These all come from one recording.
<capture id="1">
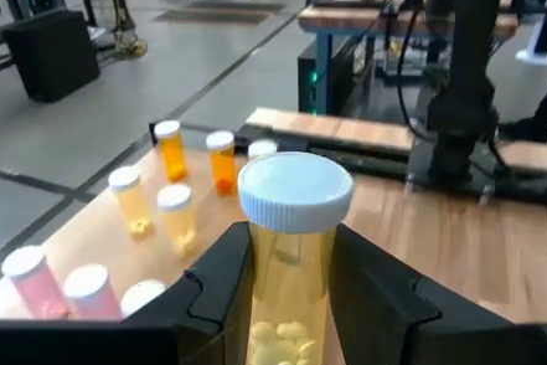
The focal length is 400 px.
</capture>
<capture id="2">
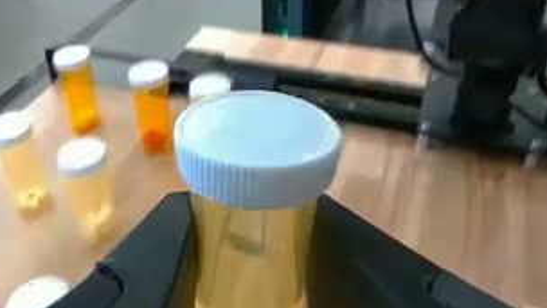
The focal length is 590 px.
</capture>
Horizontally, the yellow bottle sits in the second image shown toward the left.
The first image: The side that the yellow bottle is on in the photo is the left.
